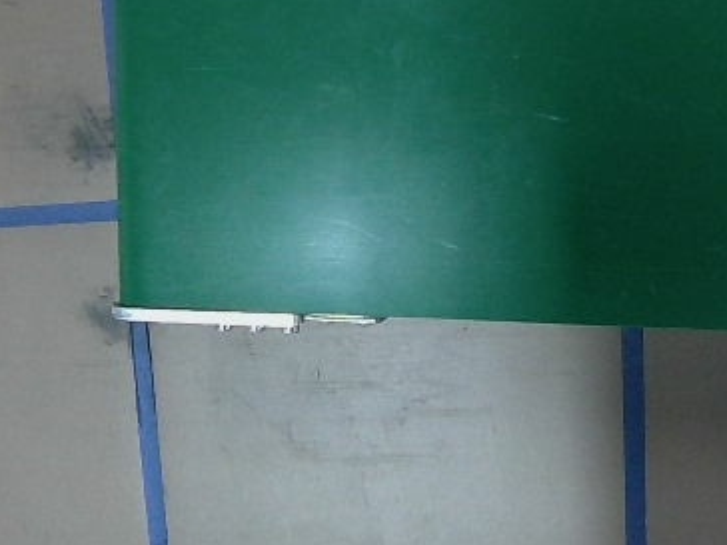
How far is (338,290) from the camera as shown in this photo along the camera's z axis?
378mm

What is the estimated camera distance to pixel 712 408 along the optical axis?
16.61 inches

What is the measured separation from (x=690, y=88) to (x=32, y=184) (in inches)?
12.44

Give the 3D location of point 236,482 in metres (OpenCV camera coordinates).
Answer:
(-0.064, 0.106, 0.472)

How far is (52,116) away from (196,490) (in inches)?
7.83

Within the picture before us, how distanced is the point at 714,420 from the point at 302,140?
230 millimetres

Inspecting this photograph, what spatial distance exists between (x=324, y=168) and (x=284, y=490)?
0.18 meters

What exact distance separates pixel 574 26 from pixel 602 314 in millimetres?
112

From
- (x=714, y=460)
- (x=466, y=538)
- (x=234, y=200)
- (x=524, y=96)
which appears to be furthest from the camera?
(x=466, y=538)

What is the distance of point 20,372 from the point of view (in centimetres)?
48.7

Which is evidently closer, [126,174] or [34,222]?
[126,174]

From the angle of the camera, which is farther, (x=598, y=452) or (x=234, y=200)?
(x=598, y=452)

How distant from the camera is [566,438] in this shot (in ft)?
1.43

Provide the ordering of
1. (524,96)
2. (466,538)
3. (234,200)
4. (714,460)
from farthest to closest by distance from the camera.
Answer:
(466,538)
(714,460)
(234,200)
(524,96)

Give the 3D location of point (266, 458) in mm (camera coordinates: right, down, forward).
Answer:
(-48, 93, 467)

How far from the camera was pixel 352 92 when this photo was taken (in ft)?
1.21

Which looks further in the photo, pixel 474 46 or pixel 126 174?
pixel 126 174

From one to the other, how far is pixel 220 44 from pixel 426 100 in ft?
0.28

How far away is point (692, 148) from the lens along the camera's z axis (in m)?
0.35

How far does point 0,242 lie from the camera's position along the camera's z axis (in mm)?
480

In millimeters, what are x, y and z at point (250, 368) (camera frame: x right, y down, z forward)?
(-55, 47, 463)

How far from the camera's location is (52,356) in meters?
0.48

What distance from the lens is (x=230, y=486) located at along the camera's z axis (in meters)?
0.47
